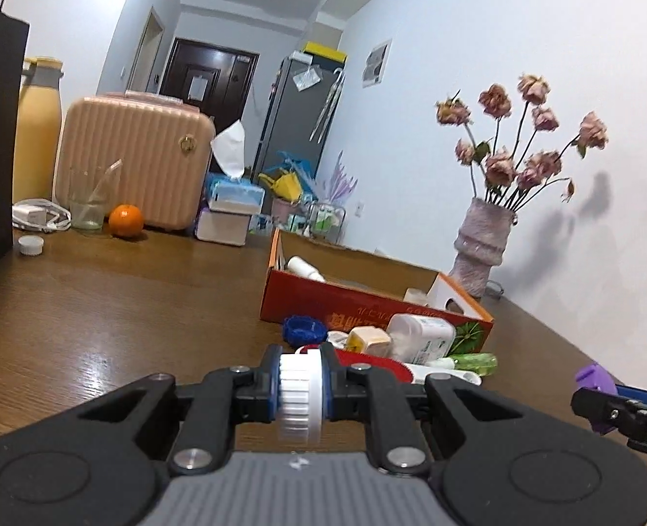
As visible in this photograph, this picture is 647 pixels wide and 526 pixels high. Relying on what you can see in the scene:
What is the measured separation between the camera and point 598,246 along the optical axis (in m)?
0.709

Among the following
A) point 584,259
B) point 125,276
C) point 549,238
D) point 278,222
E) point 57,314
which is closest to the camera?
point 57,314

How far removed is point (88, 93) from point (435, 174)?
2.467m

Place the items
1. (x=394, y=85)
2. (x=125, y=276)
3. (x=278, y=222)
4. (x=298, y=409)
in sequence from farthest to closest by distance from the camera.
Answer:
(x=278, y=222), (x=394, y=85), (x=125, y=276), (x=298, y=409)

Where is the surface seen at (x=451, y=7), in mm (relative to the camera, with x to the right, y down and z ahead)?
(682, -1306, 1454)

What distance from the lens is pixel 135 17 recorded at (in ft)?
7.565

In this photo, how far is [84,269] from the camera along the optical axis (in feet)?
1.361

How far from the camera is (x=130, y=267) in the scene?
47.1 cm

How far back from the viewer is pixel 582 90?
761 millimetres

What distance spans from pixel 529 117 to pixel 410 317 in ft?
3.137

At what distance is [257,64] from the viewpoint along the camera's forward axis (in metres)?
4.267

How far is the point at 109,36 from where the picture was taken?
1990mm

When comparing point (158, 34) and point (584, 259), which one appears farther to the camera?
point (158, 34)

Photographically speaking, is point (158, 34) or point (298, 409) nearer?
point (298, 409)

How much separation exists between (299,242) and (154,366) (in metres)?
0.388

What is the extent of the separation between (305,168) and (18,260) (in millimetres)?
2632

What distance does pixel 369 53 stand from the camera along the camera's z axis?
249.4 cm

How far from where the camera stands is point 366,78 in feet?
7.928

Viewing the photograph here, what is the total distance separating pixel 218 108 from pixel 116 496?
4.959 metres

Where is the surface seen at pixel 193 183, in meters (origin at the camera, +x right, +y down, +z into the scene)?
(-0.240, -0.147, 0.636)

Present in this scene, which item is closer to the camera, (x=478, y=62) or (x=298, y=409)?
(x=298, y=409)

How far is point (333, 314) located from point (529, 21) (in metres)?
1.298

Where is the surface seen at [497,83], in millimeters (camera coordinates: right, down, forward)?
(661, -667, 1138)
